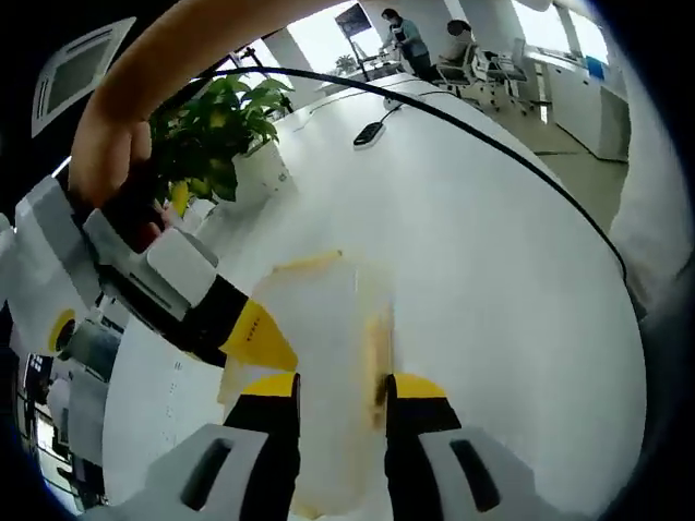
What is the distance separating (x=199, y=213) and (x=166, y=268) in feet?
2.775

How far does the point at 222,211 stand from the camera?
0.590 metres

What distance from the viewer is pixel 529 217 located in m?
0.195

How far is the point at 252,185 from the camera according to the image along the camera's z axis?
0.428 metres

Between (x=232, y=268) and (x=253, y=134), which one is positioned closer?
(x=232, y=268)

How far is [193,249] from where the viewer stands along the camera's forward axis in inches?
3.01

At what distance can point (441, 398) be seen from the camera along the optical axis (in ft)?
0.258

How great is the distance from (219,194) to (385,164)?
29.8 cm

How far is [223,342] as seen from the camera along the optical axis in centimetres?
8.9

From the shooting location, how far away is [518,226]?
0.196 meters

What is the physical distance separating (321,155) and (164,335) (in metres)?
0.511

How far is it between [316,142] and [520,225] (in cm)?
58.0

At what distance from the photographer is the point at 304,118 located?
38.93 inches

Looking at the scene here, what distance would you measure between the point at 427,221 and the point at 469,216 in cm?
5.1

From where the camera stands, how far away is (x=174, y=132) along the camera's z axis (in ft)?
0.865

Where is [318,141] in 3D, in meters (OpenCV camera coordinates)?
(-0.084, -0.349, 0.607)

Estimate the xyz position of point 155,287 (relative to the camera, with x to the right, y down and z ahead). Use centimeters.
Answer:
(-7.4, 0.9, 6.6)

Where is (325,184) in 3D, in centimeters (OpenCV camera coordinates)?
(-4.0, -13.9, 40.6)

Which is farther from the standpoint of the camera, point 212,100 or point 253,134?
point 253,134

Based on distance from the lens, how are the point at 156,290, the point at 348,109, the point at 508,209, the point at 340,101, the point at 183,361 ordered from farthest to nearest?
the point at 340,101 → the point at 348,109 → the point at 183,361 → the point at 508,209 → the point at 156,290

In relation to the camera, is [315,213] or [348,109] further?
[348,109]

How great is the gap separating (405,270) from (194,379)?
0.323m

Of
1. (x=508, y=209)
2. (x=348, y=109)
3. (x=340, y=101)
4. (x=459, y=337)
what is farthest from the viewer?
(x=340, y=101)
